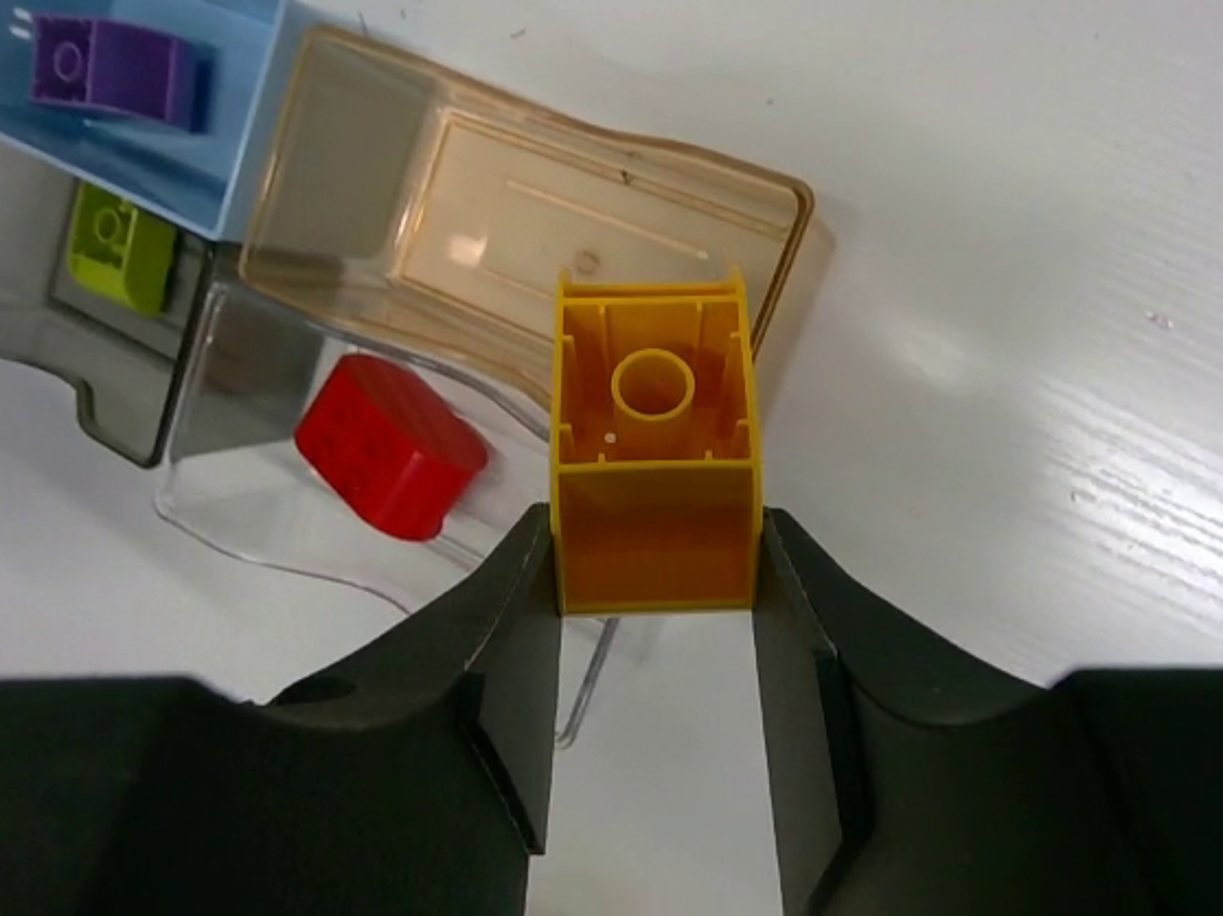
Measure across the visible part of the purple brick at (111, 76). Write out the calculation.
Real size ~ 3.2 cm
Edges: (105, 112), (121, 22)
Size in pixels = sqrt((121 - 105)**2 + (112 - 22)**2) = 91 px
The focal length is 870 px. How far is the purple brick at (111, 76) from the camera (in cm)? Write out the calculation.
Depth = focal length * real size / size in pixels = 870 * 3.2 / 91 = 30.6 cm
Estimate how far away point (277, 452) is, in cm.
33.8
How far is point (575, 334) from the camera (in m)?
0.144
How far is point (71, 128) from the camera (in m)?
0.340
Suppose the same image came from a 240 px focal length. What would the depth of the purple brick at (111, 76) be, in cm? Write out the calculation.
Depth = focal length * real size / size in pixels = 240 * 3.2 / 91 = 8.4 cm
